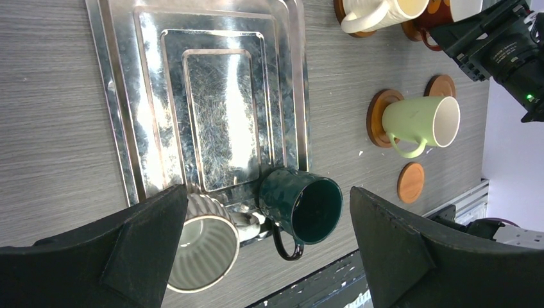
> Is the green cup near 314,212 at a distance of less than 500 millimetres from the tips of the gripper fingers? Reply YES or NO.
YES
> Does the extended centerline of the gripper come within 40 millimetres of the tray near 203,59? Reply YES or NO.
NO
> Forward gap along the approach axis between gripper tips and the tray, in mm? Roughly is fine.
219 millimetres
